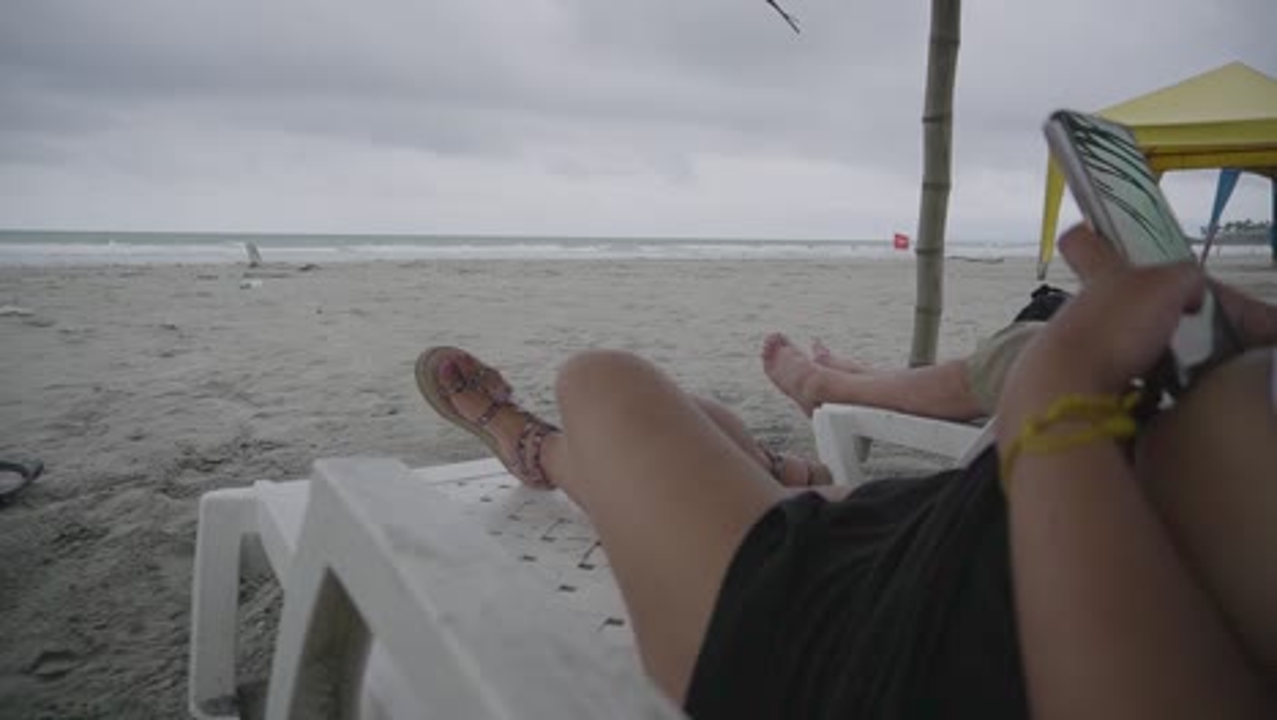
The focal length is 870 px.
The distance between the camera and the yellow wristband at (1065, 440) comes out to 14.4 in.
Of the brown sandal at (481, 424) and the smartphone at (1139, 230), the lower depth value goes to the smartphone.
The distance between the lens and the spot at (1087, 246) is 17.0 in.
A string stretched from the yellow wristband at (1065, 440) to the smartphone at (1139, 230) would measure 7.0 in.
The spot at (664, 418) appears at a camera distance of 20.4 in.
